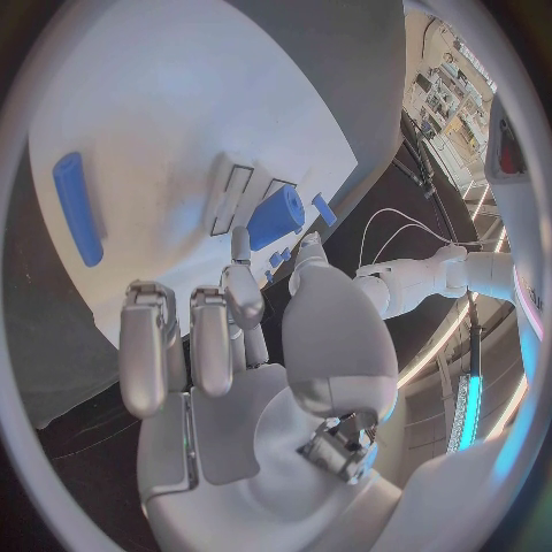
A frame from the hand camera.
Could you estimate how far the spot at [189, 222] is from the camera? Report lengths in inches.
Roughly 4.4 inches from the viewpoint.
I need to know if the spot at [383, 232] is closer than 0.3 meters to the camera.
no
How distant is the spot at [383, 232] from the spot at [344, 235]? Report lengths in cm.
Best guess: 17.6 centimeters.
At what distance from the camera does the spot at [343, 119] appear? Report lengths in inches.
Around 5.1 inches.
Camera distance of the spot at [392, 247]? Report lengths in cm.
That's 54.1 centimeters.
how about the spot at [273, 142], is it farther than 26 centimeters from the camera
no
